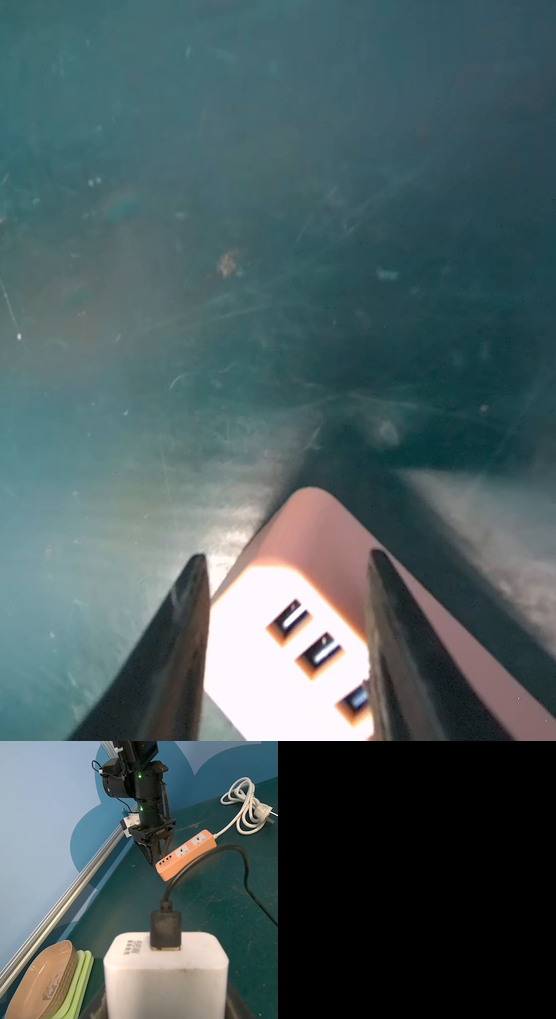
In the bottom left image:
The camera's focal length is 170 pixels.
Am I, at my fingertips, closer than 87 millimeters to the white charger at (165,977)?
yes
